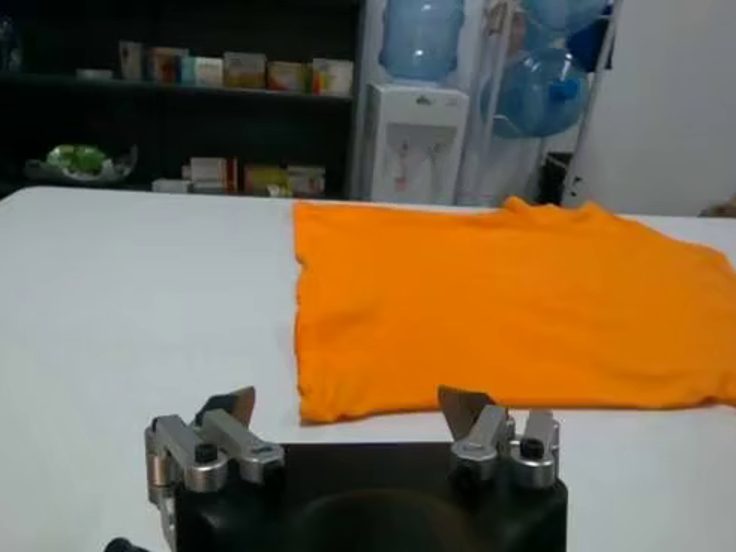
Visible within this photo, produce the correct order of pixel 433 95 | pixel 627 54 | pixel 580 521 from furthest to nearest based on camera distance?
pixel 627 54 > pixel 433 95 > pixel 580 521

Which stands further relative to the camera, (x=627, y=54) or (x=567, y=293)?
(x=627, y=54)

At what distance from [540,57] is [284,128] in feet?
3.045

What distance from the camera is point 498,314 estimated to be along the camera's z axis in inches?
18.69

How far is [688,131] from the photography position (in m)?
2.142

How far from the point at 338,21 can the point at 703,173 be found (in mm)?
1671

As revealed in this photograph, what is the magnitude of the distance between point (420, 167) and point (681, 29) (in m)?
1.171

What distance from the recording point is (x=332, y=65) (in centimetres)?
163.5

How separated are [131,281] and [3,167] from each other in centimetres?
169.4

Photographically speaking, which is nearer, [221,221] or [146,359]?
[146,359]

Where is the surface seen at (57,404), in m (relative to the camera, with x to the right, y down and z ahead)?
(-0.210, 0.086, 0.314)

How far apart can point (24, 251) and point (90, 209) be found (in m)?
0.135

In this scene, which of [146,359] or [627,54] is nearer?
[146,359]

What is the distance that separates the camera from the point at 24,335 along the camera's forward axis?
0.377 meters

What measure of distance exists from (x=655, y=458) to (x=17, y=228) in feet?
2.185

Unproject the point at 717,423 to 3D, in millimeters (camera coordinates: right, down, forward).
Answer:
(246, 105, 368)

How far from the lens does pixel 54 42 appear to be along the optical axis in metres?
1.697

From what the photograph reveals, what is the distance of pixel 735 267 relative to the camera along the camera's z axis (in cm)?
65.7

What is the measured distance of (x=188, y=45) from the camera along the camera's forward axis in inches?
69.17

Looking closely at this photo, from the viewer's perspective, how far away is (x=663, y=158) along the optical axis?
2.181 metres

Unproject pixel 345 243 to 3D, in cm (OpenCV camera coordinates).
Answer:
(-2.8, -3.9, 59.6)

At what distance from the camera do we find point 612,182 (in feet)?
7.218

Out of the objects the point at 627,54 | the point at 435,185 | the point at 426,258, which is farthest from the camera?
the point at 627,54
